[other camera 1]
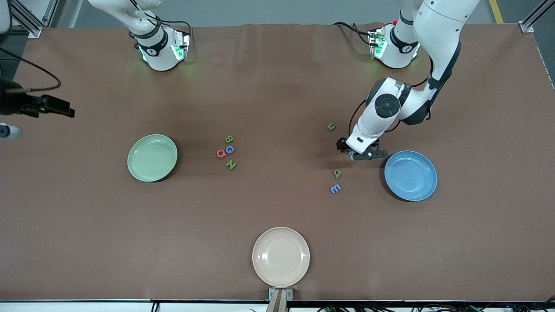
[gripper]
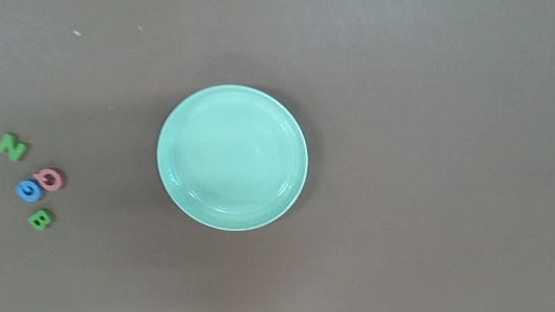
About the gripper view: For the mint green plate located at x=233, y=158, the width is 8 inches.
